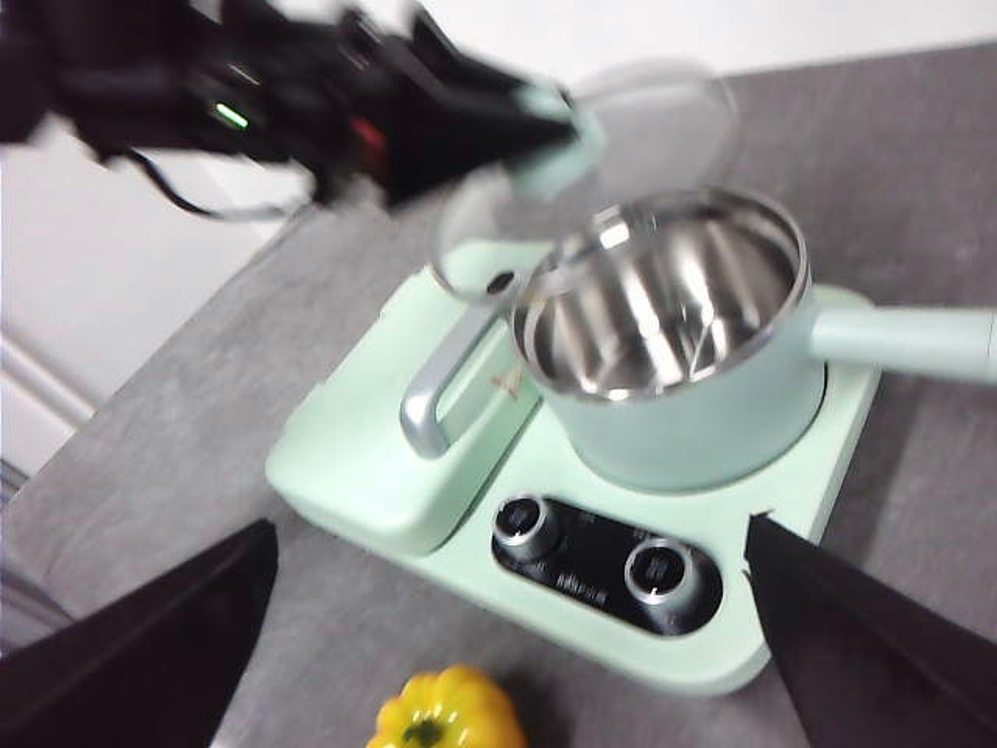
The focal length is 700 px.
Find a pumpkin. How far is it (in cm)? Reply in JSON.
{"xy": [446, 712], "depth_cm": 35.9}
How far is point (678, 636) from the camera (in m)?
0.33
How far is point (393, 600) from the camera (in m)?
0.48
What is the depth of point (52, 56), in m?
0.28
